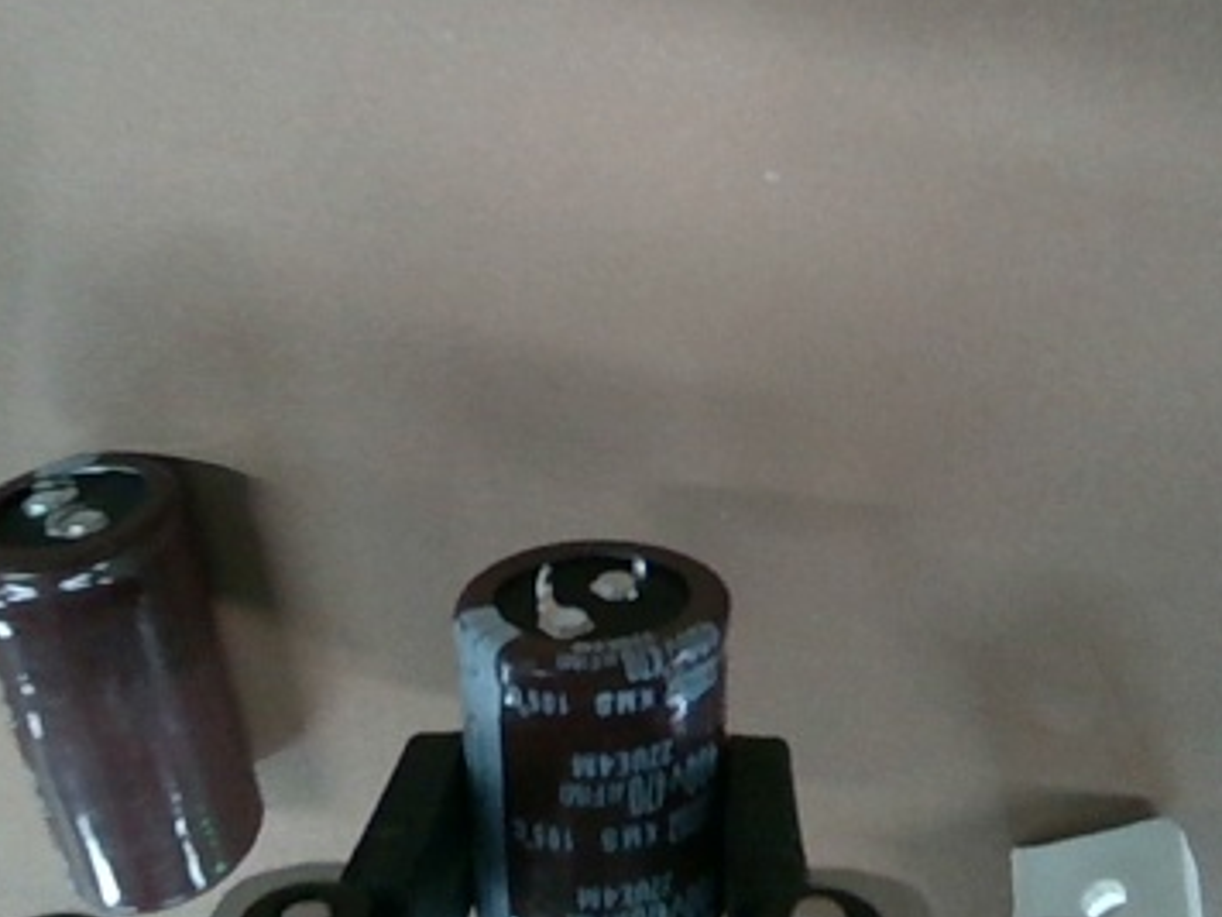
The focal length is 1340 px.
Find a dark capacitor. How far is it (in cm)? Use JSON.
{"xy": [602, 784], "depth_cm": 14.2}
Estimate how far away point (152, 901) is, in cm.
19.5
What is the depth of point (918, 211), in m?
0.157
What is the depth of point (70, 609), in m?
0.173
